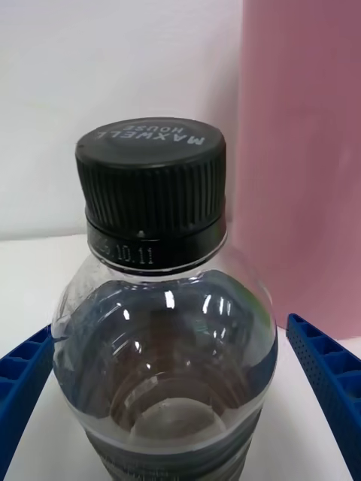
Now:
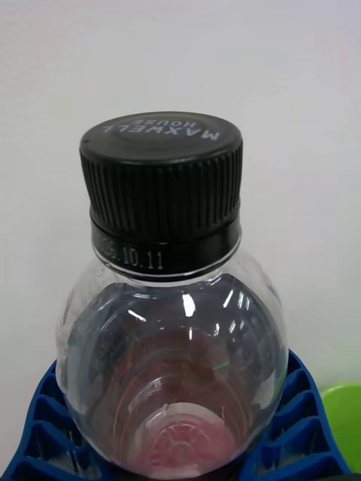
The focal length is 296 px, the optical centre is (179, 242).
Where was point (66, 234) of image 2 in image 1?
out of view
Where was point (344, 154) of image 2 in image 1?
out of view
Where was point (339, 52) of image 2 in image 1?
out of view
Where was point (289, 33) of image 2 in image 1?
out of view
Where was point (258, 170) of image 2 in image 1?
out of view
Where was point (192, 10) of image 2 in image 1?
out of view
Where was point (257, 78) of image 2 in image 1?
out of view
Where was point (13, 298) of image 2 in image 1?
out of view
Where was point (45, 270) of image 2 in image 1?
out of view
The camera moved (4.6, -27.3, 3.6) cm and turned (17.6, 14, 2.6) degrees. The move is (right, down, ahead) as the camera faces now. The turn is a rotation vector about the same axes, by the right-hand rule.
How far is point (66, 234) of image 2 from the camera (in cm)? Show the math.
In image 1: out of view, so can't triangulate
Depth by eye ≈ 19.1 cm
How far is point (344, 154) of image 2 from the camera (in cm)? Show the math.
In image 1: out of view, so can't triangulate
Depth by eye ≈ 22.8 cm
